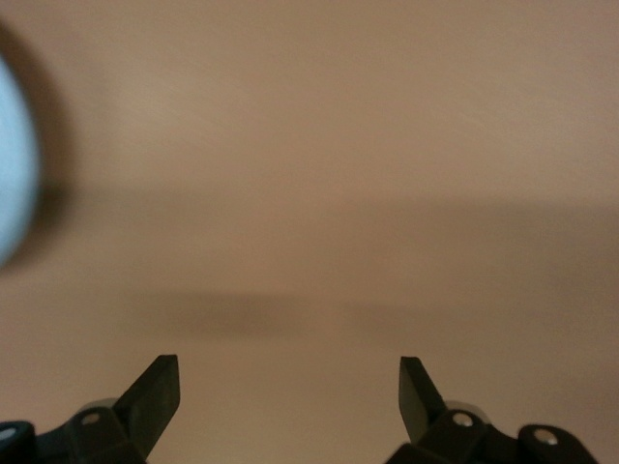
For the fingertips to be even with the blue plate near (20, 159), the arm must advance 3.1 in.
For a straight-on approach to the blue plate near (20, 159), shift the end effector 6.8 in to the left and 4.1 in up.
